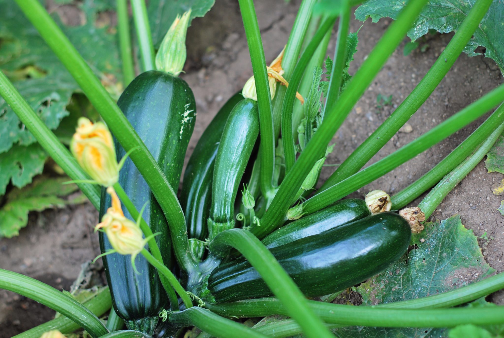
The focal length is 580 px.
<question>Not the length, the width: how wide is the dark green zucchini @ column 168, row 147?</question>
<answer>approximately 6.9 cm</answer>
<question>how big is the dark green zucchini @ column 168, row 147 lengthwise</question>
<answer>approximately 23.5 cm</answer>
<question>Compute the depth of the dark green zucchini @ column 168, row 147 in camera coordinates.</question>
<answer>approximately 53.9 cm</answer>
